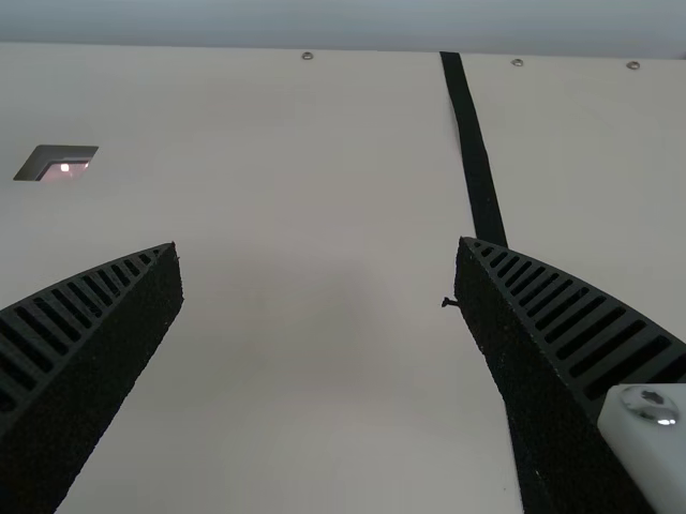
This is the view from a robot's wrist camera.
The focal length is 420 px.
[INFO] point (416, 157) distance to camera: 40.4 centimeters
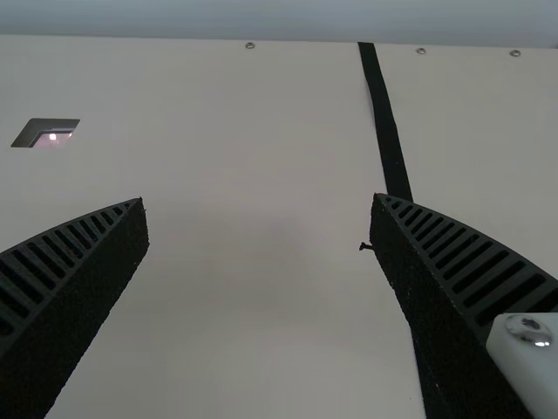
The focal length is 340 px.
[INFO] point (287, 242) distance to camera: 31.2 centimeters
